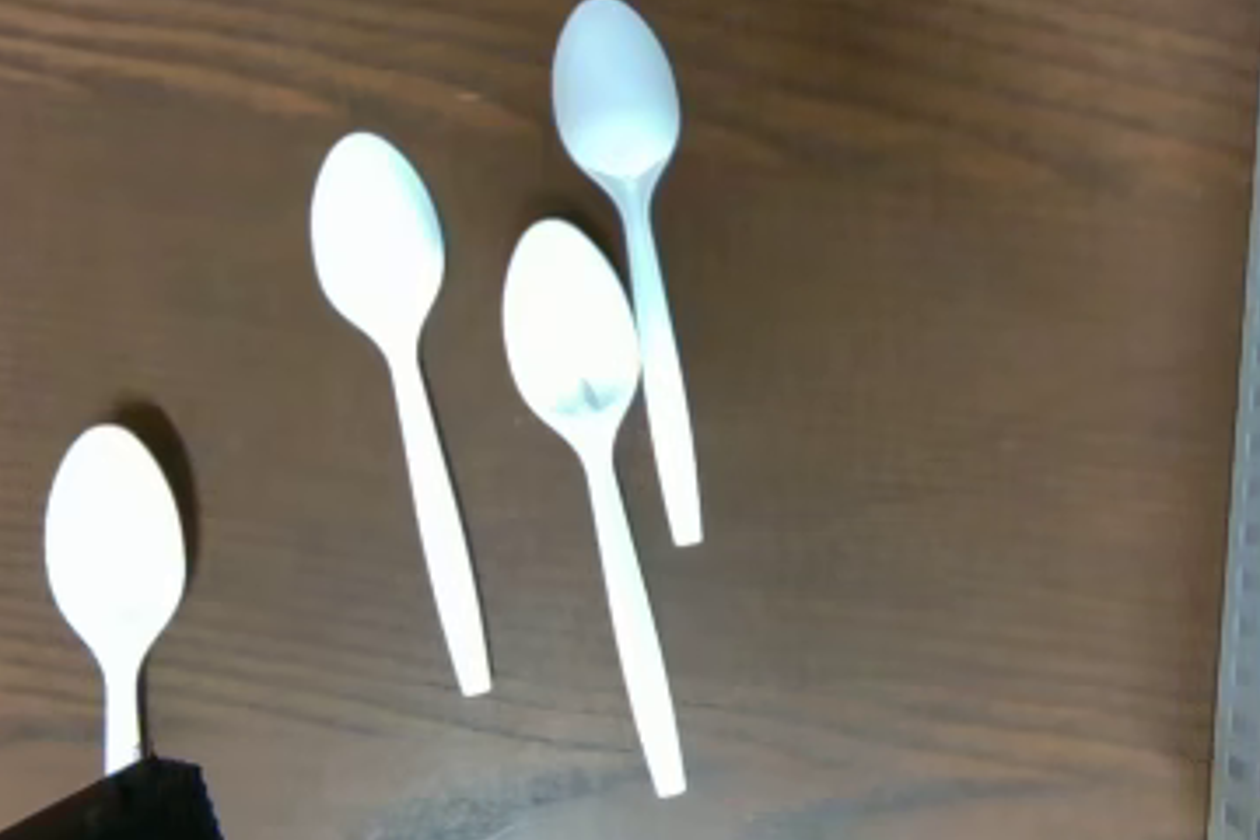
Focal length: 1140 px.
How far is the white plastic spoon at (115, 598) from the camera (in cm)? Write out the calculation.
Physical span ≈ 3.3 cm
Endpoints: (54, 598), (180, 598)
Span in the image = 180 - 54 = 126 px
Depth = focal length * physical span / span in the image = 1140 * 3.3 / 126 = 29.9 cm
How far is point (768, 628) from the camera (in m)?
0.335
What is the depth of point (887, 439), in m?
0.343
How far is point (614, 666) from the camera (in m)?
0.331
